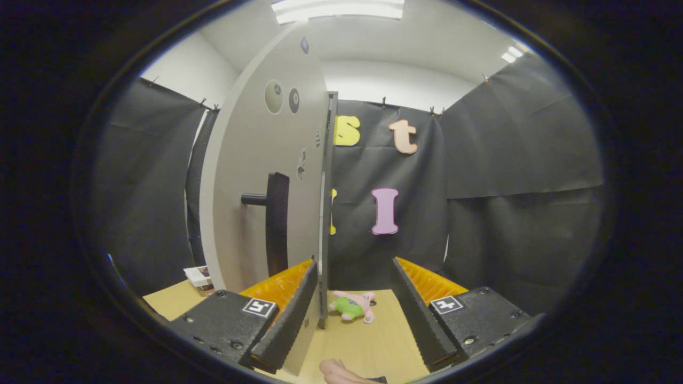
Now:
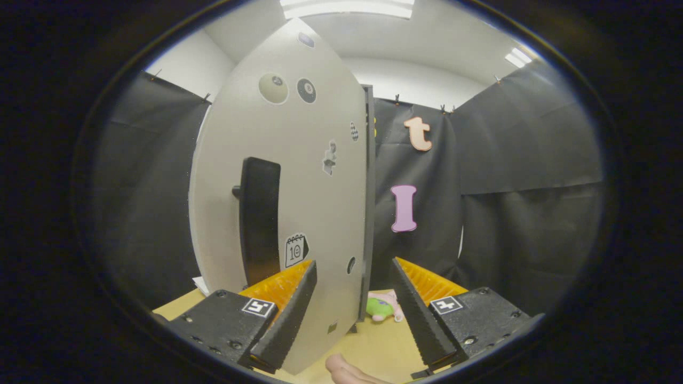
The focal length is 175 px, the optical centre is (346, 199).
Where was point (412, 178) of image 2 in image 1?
[394, 181]
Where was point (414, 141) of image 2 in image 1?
[398, 144]
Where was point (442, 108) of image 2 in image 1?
[431, 109]
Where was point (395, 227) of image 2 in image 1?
[375, 230]
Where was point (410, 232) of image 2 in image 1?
[391, 235]
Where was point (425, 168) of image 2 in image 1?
[409, 172]
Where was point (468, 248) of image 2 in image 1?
[453, 253]
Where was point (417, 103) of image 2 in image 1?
[404, 106]
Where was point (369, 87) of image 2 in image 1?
[334, 94]
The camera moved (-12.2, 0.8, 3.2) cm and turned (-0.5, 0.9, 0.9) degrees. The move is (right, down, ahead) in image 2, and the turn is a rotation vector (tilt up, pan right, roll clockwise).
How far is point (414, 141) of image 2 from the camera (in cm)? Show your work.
In image 1: (398, 144)
Lens distortion: too large to triangulate
Depth by eye ≈ 101.2 cm
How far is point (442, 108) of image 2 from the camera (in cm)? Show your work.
In image 1: (431, 109)
Lens distortion: too large to triangulate
Depth by eye ≈ 104.7 cm
